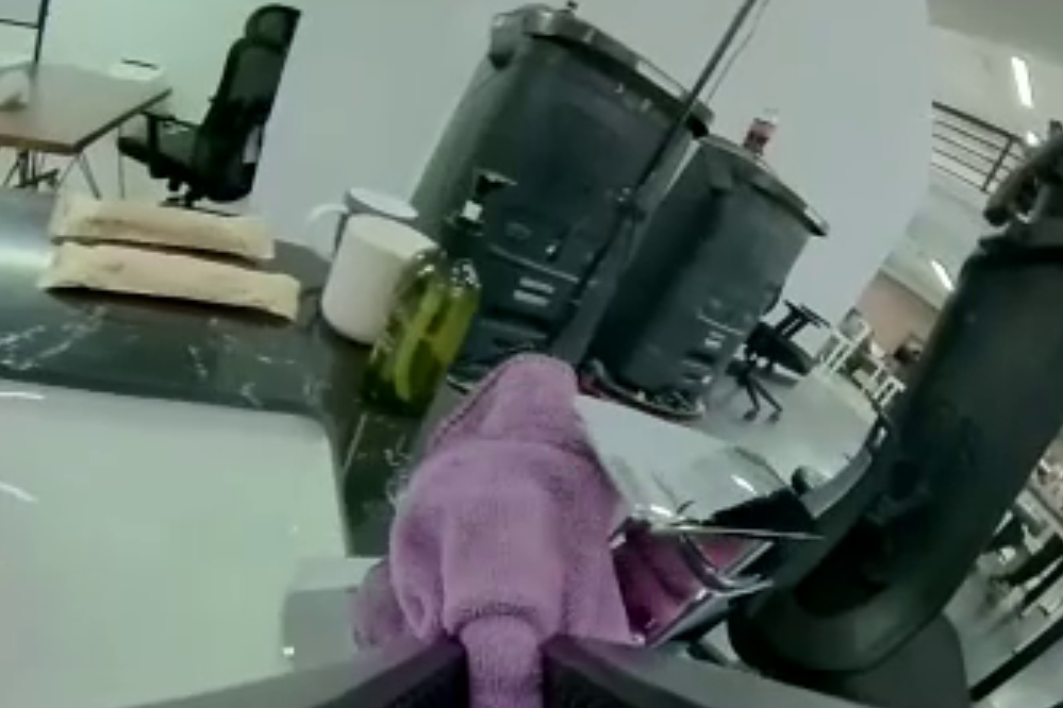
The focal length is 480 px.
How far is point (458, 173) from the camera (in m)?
1.064
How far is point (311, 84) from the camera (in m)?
0.700
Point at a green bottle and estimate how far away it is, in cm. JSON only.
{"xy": [416, 349], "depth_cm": 33.9}
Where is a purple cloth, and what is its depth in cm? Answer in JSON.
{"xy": [509, 515], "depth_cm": 11.6}
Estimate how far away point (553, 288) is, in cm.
126.2
